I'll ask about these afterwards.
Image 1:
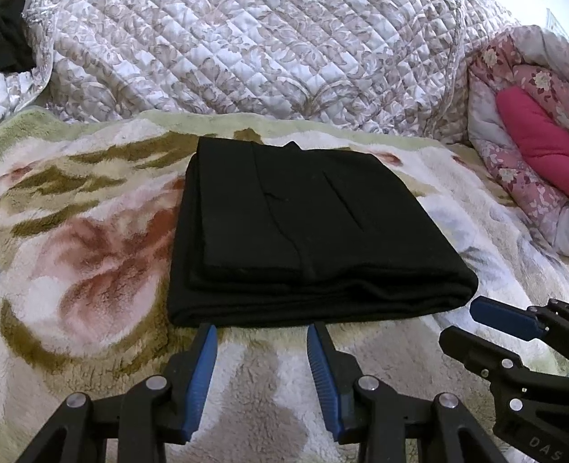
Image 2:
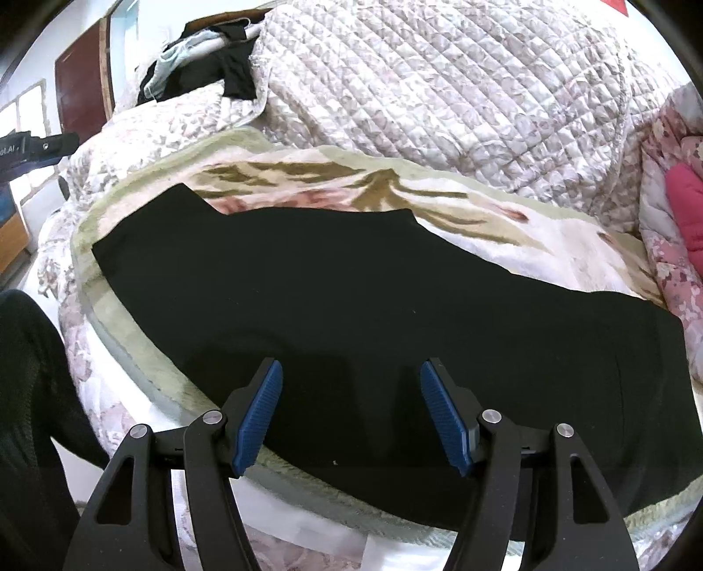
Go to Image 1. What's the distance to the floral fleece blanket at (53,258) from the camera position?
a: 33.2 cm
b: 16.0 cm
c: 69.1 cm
b

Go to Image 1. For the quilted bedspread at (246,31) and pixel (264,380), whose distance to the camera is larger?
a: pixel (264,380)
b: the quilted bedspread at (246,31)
b

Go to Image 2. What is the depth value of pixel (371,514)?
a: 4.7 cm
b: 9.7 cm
b

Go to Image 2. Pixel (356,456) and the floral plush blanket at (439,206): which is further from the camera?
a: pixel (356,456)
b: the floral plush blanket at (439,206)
b

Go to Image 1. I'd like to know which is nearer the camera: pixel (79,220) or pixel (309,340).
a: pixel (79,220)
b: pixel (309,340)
b

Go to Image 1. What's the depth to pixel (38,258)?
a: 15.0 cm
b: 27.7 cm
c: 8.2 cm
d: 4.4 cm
a

